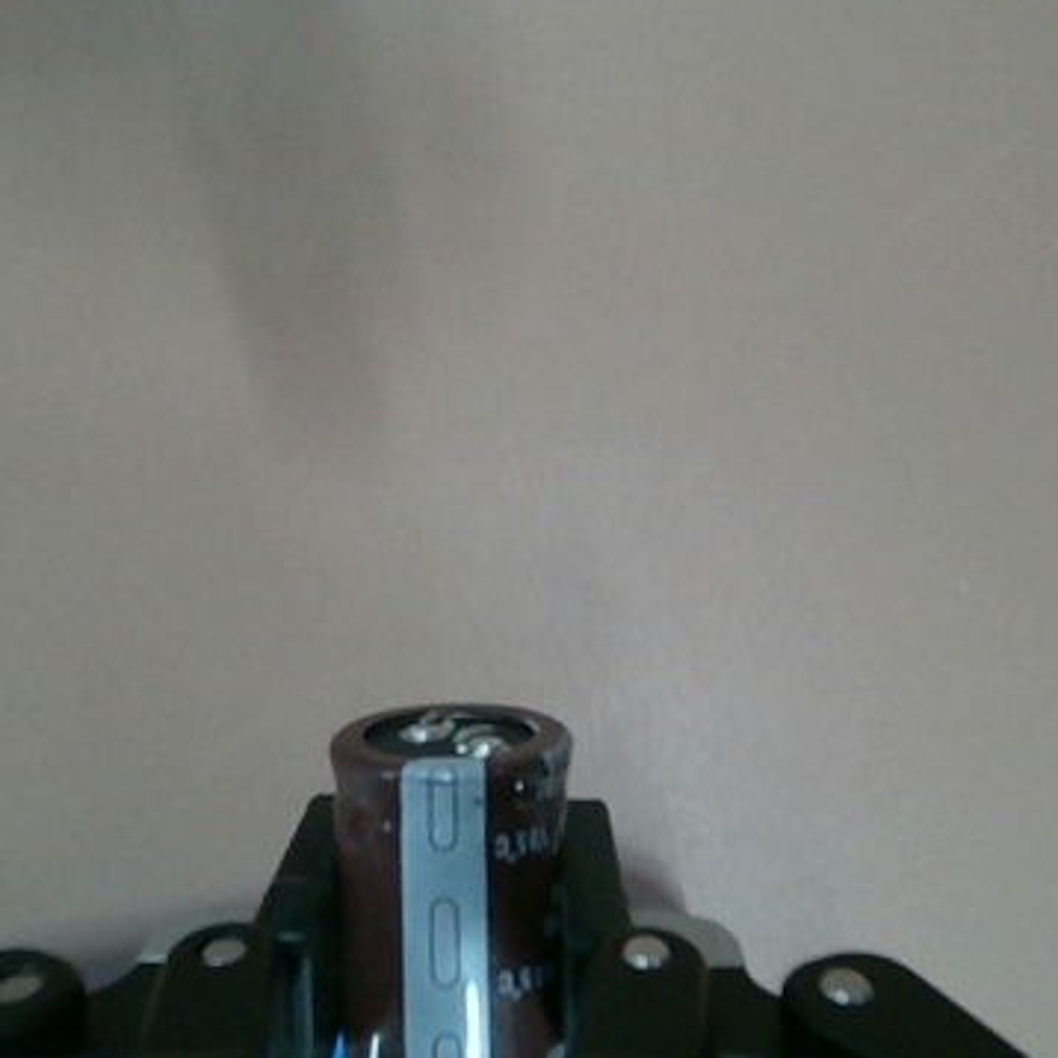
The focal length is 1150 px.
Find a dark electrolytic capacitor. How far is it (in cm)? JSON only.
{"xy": [450, 796], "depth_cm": 12.5}
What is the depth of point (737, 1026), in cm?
11.3
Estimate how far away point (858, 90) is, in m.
0.292
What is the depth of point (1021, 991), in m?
0.359
